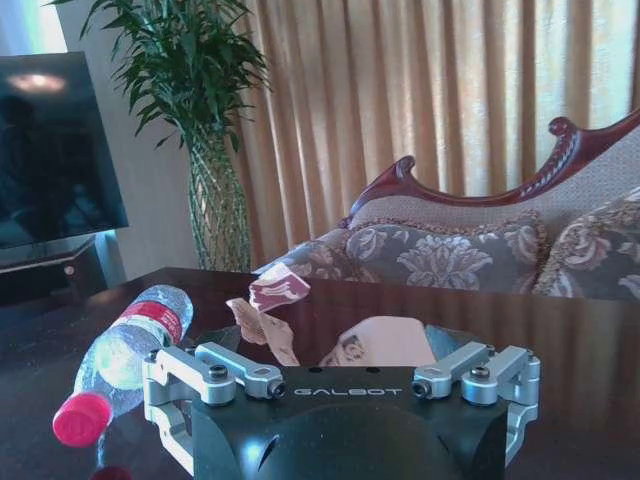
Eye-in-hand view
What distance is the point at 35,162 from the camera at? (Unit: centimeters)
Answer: Close to 200.4 centimeters.
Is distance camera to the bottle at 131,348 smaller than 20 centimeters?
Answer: No.
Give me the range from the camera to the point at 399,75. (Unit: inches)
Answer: Around 82.3 inches.
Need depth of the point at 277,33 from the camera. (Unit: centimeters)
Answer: 237.6 centimeters, roughly.
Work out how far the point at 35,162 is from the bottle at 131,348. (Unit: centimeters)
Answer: Around 219.0 centimeters, point to point.
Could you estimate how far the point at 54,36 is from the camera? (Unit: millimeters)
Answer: 2208 millimeters from the camera.
